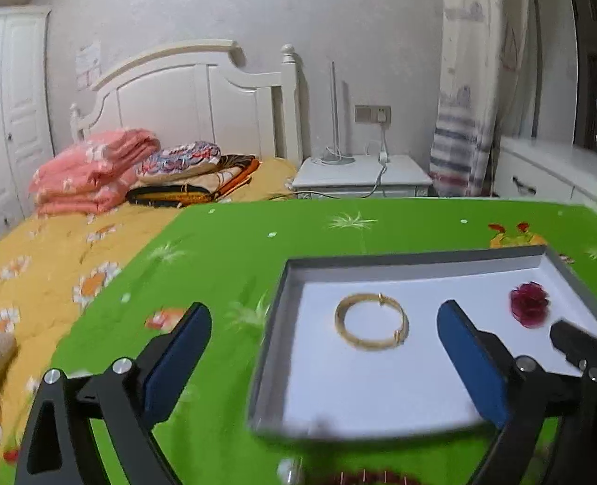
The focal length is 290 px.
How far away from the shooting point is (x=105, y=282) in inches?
23.54

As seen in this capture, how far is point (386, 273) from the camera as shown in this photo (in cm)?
27.0

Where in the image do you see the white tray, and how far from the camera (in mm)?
[283,293], 251 mm

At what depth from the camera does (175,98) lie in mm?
1297

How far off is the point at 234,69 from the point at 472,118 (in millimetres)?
1086

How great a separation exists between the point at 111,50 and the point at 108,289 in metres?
1.79

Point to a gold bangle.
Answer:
(371, 324)

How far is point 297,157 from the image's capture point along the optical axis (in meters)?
1.38

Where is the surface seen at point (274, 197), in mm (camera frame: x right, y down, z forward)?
(-87, -161, 1039)

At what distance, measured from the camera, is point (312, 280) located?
0.28 meters

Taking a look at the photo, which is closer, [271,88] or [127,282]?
[127,282]

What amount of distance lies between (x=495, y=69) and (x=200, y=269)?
3.030 ft

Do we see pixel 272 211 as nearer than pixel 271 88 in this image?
Yes

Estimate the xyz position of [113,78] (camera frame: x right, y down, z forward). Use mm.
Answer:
(-1132, -936, 1252)

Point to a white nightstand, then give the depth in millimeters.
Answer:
[358, 180], 1032 millimeters

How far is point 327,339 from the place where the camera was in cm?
22.4

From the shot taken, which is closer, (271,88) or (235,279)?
(235,279)

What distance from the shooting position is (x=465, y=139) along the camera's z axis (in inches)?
35.82

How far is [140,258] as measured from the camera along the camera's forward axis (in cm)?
36.0

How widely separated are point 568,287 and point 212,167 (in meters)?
1.15
